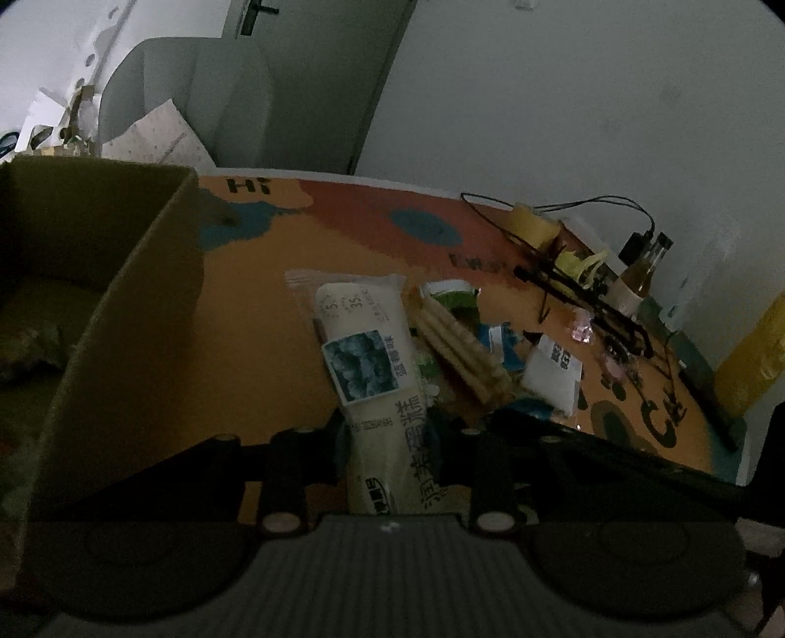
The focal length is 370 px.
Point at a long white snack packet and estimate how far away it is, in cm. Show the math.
Pixel: (366, 363)
Edges: (339, 398), (420, 383)
Apparent size = √((420 − 339)² + (398 − 383)²) = 82 px
True size ≈ 3.3 cm
Depth = focal length × true size ÷ apparent size = 370 × 3.3 ÷ 82 = 14.9 cm
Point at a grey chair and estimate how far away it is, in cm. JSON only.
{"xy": [192, 98], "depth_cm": 70.4}
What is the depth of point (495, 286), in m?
0.38
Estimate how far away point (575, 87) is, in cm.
74.3
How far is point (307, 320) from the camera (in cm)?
25.5
